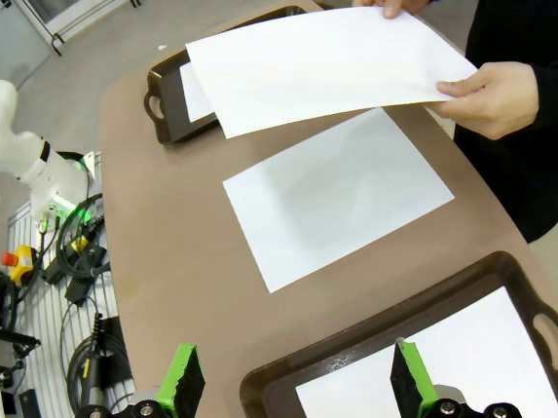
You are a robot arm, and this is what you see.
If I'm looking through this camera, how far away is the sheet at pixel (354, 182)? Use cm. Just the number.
51.0
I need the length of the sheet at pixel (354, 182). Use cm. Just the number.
29.6
